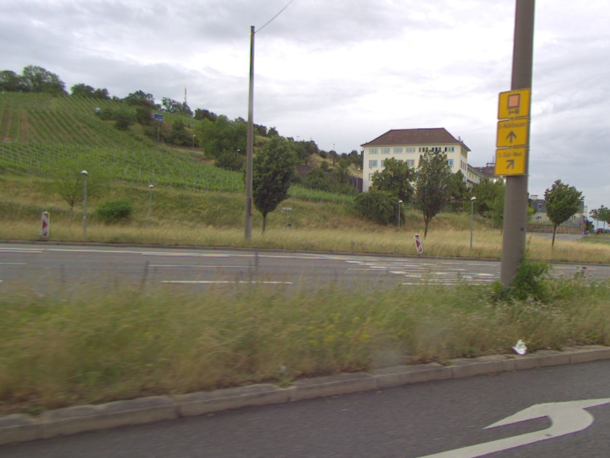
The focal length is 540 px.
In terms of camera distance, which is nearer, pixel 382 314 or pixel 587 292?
pixel 382 314

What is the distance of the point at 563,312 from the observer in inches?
298

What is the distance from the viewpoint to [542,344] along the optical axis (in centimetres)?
692

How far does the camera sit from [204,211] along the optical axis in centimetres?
5724

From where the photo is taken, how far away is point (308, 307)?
744 centimetres

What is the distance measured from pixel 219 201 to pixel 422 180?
25779 millimetres

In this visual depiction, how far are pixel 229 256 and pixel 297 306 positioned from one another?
11.4 m

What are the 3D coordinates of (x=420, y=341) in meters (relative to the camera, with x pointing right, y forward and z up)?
(1.33, 6.12, -1.24)

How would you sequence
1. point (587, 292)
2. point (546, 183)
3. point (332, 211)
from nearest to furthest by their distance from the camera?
1. point (587, 292)
2. point (546, 183)
3. point (332, 211)

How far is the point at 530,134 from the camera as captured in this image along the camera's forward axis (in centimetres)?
862

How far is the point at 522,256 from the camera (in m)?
8.81

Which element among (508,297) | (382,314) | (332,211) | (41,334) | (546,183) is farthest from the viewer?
(332,211)

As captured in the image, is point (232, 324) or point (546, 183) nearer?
point (232, 324)

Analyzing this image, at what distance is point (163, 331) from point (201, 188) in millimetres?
65831

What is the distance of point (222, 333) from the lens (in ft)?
20.3

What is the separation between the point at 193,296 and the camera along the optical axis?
7013 millimetres

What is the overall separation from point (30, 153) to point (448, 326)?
87529 mm

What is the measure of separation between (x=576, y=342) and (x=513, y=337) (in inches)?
43.6

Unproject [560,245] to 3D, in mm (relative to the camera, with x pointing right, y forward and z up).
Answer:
(20279, 41720, -1220)

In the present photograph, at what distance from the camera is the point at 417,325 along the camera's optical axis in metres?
6.42

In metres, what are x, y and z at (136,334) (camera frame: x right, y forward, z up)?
(-1.84, 6.06, -1.11)

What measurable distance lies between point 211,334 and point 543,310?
4868 millimetres

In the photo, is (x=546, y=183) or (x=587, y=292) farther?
(x=546, y=183)
